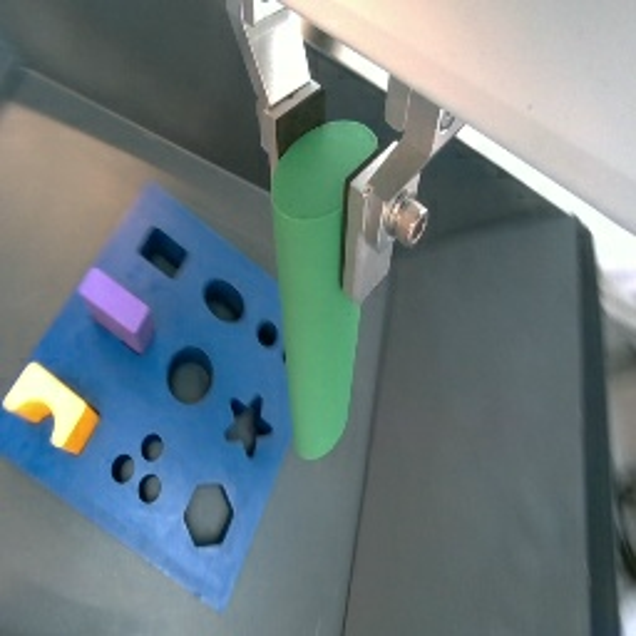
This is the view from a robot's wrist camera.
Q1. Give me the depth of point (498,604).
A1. 13.2 inches.

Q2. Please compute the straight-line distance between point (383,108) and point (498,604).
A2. 14.8 inches.

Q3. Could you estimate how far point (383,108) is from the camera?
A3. 16.3 inches.

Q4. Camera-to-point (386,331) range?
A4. 19.7 inches.

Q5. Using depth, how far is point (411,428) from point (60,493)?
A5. 13.4 inches.

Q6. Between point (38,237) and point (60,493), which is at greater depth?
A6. Point (38,237).

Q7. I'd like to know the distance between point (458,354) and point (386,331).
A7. 3.8 inches.

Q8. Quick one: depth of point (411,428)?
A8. 17.1 inches.

